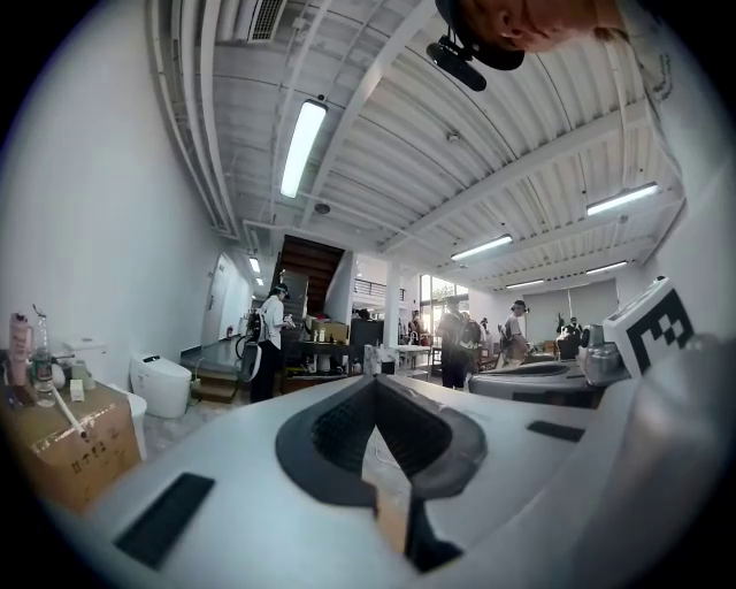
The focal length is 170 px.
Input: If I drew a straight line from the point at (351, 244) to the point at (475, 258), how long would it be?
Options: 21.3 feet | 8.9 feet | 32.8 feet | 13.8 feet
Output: 8.9 feet
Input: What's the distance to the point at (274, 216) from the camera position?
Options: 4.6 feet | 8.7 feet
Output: 8.7 feet
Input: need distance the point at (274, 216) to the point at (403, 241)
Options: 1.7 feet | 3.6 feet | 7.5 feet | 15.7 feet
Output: 7.5 feet
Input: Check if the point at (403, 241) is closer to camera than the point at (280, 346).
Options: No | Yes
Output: No
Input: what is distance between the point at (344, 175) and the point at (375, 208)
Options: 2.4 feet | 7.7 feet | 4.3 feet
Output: 2.4 feet
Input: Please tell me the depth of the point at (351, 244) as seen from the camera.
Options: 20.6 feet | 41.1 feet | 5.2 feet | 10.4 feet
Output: 10.4 feet
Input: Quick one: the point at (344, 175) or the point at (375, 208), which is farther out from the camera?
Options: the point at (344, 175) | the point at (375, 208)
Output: the point at (375, 208)
